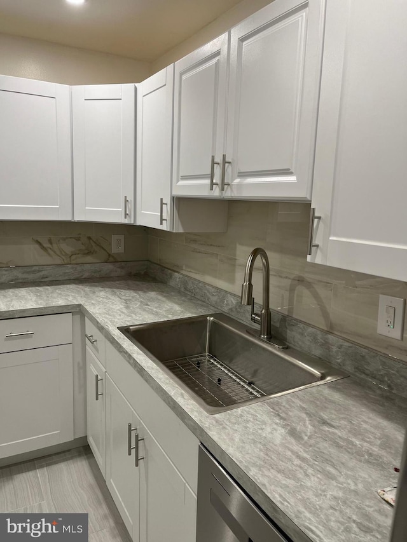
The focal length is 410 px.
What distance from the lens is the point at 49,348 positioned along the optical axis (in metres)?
2.13

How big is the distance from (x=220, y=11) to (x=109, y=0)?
538 millimetres

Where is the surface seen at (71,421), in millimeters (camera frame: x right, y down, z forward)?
(-730, 834, 2248)

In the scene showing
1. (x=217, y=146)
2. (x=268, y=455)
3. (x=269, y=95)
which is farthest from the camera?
(x=217, y=146)

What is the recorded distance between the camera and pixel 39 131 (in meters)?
2.24

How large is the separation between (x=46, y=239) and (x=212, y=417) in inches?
76.6

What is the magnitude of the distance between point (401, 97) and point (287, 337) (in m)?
1.00

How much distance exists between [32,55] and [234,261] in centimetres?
174

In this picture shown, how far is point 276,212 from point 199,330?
651 mm

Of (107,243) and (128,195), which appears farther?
(107,243)

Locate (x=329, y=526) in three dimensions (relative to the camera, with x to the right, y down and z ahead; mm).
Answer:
(221, 450, 715)

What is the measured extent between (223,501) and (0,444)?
163cm

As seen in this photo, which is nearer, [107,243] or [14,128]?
[14,128]

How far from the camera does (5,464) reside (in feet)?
7.14

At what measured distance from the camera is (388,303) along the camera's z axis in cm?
122

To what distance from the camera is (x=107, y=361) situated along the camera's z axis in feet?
5.96

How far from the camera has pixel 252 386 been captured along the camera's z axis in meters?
1.59

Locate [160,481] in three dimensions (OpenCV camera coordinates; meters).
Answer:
(-0.14, 0.68, 1.32)

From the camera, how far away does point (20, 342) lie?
2.05m

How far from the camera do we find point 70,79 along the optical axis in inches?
99.6

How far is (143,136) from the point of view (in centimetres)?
216

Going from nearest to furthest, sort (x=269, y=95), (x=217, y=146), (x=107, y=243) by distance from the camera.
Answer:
(x=269, y=95)
(x=217, y=146)
(x=107, y=243)

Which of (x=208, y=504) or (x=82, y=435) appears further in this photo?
(x=82, y=435)
